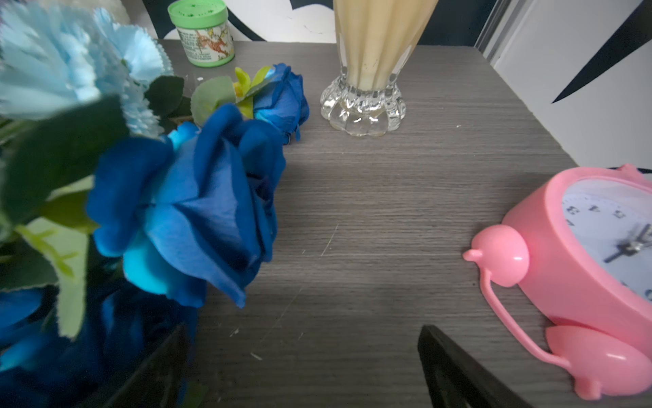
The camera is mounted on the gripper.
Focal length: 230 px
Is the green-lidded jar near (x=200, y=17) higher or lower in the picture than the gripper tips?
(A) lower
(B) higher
B
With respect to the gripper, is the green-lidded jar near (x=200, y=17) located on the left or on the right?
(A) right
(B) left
B
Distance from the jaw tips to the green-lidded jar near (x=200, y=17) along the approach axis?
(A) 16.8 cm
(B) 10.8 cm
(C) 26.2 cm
C
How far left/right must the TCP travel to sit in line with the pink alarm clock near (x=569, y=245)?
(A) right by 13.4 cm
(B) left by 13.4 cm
A
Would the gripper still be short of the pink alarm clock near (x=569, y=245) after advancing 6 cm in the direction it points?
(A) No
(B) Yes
A
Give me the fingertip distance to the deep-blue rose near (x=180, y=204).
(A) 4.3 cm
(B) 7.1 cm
B
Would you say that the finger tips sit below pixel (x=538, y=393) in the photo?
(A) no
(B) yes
A
